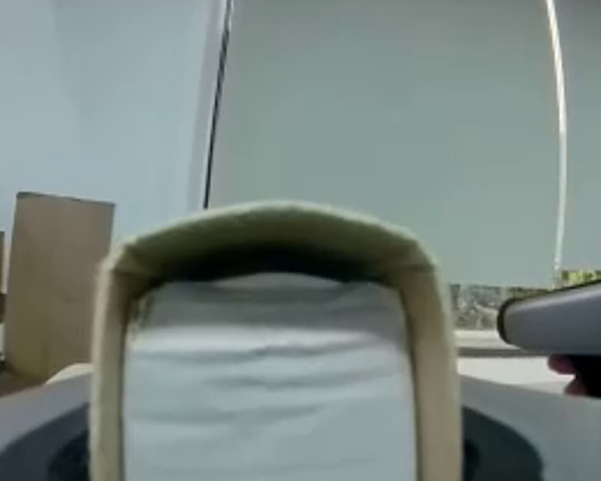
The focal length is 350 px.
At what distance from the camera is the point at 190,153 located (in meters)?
1.42

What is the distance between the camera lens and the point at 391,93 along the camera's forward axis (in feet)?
5.12

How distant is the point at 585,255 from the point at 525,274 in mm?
375

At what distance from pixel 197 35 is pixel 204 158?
588 mm

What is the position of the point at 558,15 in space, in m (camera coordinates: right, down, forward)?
(1.465, -1.182, 1.466)

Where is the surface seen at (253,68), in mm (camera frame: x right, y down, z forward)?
(-227, -858, 1585)

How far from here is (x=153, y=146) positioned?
1431mm

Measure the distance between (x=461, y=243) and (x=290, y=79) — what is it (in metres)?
1.14

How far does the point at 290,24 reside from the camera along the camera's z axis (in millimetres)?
1553

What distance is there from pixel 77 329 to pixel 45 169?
2.684 ft

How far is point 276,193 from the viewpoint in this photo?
1620 mm

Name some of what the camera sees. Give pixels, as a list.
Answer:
- book [271,419]

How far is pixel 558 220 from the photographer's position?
157.4 cm

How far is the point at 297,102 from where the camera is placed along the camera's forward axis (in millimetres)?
1587

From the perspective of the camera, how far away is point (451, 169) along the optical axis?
158.0cm
